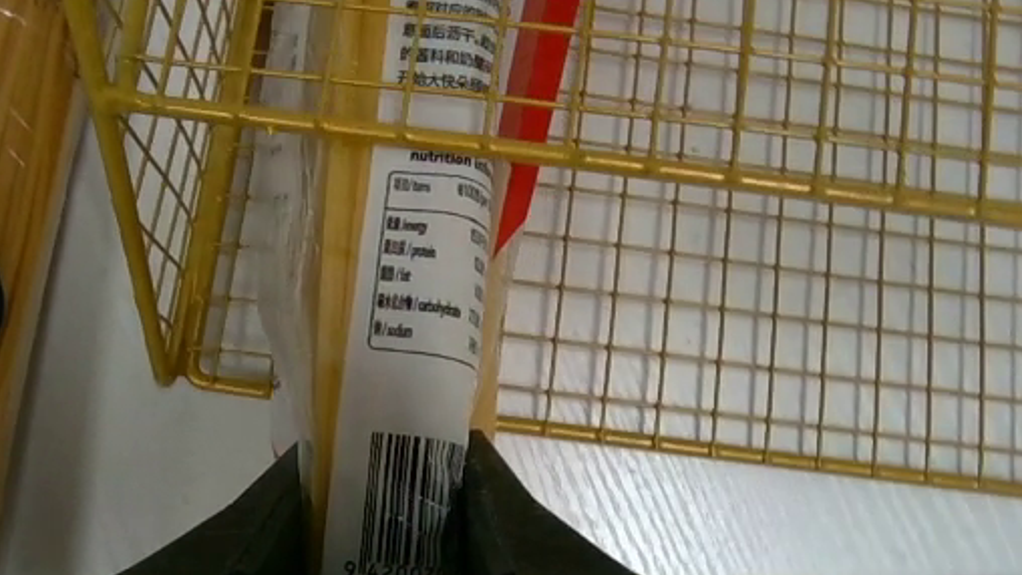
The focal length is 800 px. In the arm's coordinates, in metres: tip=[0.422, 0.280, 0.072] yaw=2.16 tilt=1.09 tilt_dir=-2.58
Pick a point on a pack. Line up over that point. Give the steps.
Pack: at (403, 244)
Going straight down, the gripper lands at: (394, 452)
Gap right in the picture ≈ 0.001 m
Gap up in the picture ≈ 0.027 m
Picture right, in the arm's axes = (cos(yaw), sin(yaw)) = (cos(2.16), sin(2.16)) = (-0.556, 0.831)
Picture up, in the arm's axes = (-sin(yaw), cos(yaw)) = (-0.831, -0.556)
Move = gap right × picture right + gap up × picture up = 0.001 × (-0.556, 0.831) + 0.027 × (-0.831, -0.556) = (-0.023, -0.014) m
New position = tip + move = (0.422, 0.280) + (-0.023, -0.014) = (0.399, 0.266) m
Length of the move = √((-0.023)² + (-0.014)²) = 0.027 m
Lined up already (within 0.02 m)? 0.027 ≥ 0.02, so no
